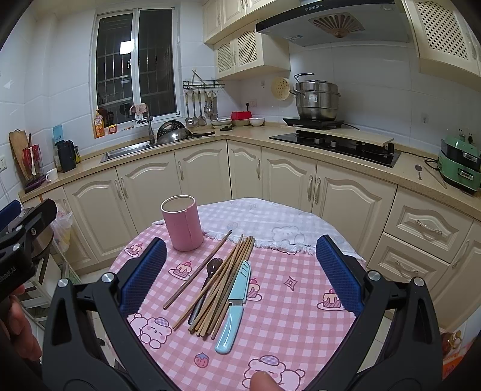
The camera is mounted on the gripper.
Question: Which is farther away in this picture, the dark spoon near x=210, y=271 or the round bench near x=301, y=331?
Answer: The dark spoon

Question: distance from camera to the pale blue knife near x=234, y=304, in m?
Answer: 0.269 meters

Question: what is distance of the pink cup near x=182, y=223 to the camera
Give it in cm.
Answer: 37.5 centimeters

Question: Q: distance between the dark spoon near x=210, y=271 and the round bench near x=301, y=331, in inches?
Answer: 8.3 inches

